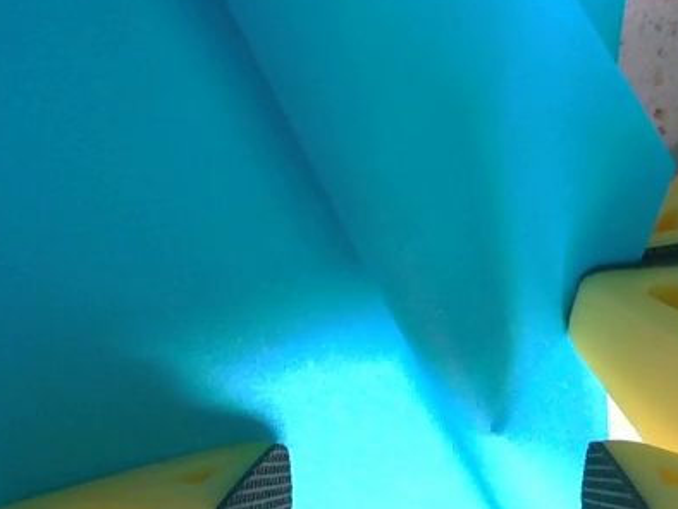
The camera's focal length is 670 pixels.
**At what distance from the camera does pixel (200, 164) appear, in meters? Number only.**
0.071

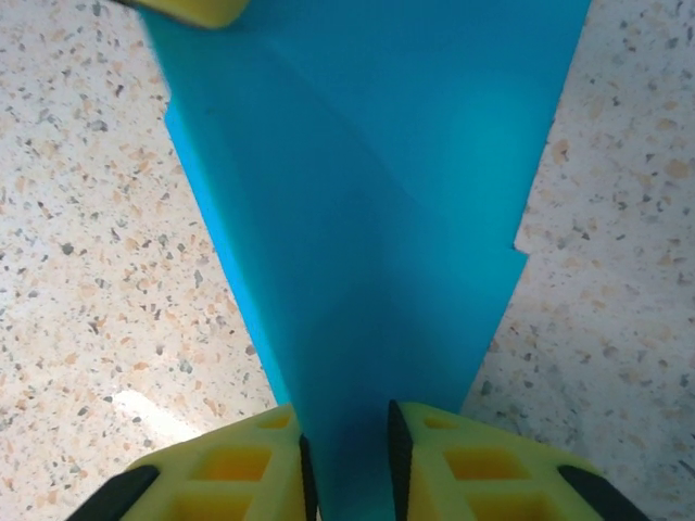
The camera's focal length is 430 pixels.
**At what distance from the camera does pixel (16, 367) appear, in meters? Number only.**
0.117

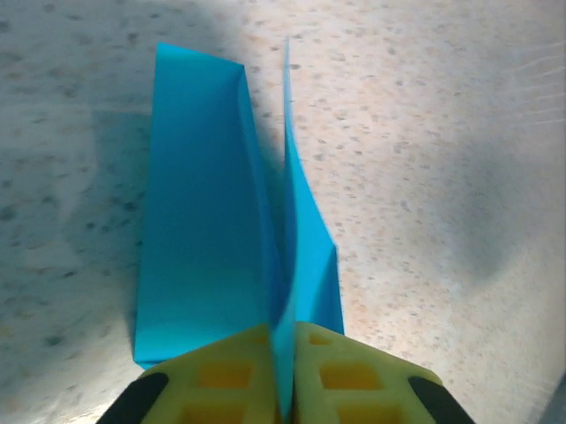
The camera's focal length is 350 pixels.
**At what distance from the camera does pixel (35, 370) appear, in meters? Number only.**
0.089

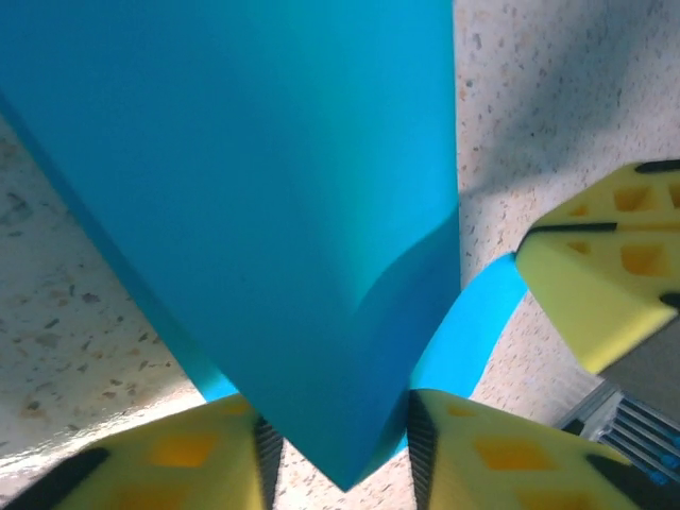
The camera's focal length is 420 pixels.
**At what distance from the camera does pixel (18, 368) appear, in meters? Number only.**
0.072

